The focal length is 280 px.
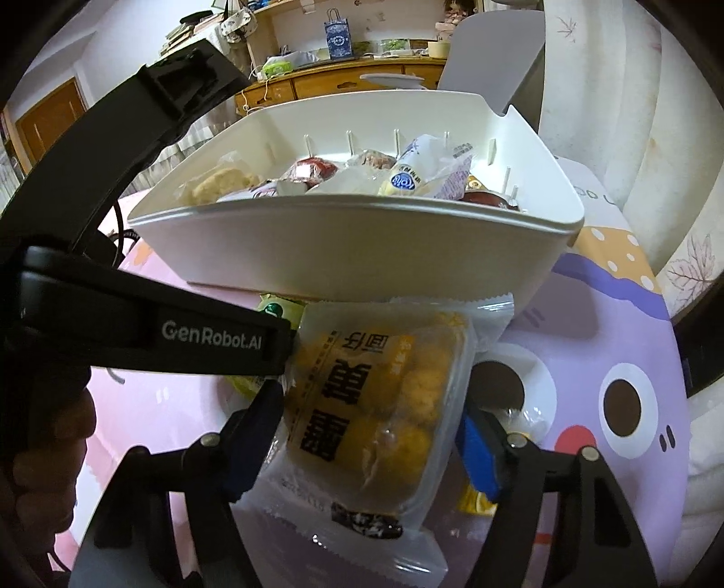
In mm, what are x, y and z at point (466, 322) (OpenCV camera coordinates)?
(42, 4, 106)

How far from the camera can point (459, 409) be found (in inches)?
3.67

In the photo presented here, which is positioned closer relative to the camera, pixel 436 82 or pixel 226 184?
pixel 226 184

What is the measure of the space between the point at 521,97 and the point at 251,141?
0.579 m

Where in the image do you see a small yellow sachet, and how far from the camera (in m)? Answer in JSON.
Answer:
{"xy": [475, 502], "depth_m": 0.092}

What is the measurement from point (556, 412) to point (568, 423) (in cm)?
1.1

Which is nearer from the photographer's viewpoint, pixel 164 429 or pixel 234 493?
pixel 234 493

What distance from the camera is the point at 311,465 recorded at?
0.302ft

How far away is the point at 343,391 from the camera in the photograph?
0.341 feet

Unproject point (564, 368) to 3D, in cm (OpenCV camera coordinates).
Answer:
(12.4, 3.5, 13.5)

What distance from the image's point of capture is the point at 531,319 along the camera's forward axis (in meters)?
0.158

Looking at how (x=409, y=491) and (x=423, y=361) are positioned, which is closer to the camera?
(x=409, y=491)

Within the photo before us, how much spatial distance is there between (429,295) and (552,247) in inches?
2.79

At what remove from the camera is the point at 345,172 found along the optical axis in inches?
6.77

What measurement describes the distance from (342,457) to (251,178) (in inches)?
10.66

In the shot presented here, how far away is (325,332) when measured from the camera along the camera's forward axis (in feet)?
0.402

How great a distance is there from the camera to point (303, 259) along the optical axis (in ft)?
0.485

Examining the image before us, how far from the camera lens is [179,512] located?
111 mm
